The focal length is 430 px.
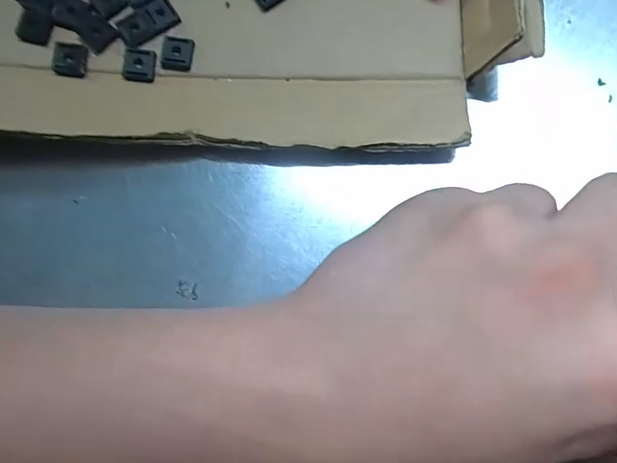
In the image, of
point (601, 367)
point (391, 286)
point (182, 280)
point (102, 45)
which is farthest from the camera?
point (182, 280)

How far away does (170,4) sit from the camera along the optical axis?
0.20m

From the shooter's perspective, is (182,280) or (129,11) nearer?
(129,11)

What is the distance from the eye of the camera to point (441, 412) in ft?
0.34

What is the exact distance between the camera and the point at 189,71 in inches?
7.64

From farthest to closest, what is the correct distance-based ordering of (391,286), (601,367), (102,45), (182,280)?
(182,280), (102,45), (391,286), (601,367)

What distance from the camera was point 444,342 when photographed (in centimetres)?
10.6

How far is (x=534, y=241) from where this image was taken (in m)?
0.10

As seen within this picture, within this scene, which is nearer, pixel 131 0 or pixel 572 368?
pixel 572 368

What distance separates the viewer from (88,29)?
192 mm

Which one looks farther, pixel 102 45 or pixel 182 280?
pixel 182 280

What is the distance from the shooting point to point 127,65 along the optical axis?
0.19m

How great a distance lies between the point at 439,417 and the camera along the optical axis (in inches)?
4.15

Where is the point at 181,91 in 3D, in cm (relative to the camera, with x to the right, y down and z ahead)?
(-5.7, -6.3, 19.4)

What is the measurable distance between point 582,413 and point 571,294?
26mm

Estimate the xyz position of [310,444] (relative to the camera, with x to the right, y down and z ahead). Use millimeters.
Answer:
(1, 56, 114)

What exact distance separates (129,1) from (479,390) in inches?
8.21

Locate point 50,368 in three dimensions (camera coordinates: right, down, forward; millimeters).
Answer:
(-164, 87, 276)

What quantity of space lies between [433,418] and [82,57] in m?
0.20

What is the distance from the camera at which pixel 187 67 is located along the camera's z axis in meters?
0.19

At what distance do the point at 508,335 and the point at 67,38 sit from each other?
8.21 inches

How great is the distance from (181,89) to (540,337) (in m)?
0.17

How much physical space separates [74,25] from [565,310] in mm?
216
